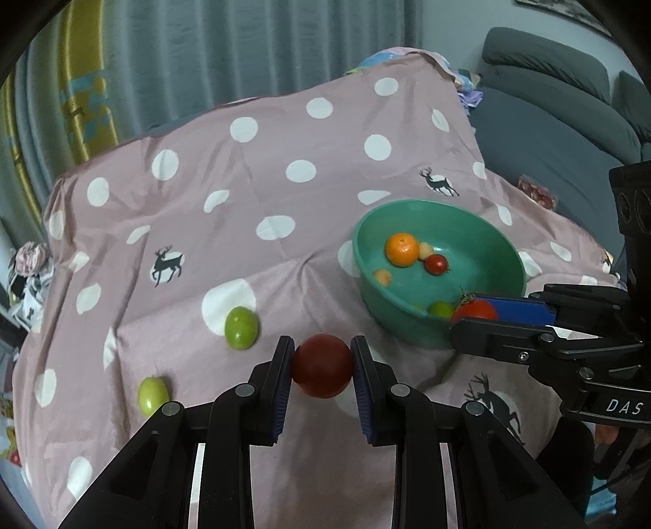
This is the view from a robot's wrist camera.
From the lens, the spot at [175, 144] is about 440 mm away.
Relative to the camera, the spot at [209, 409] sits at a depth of 70 mm.
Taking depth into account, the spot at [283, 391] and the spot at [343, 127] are 619 mm apart.
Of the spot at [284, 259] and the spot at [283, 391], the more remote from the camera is the spot at [284, 259].
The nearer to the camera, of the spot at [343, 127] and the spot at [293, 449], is the spot at [293, 449].
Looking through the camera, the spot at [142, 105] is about 562 mm away.
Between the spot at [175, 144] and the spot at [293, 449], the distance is 609 mm.
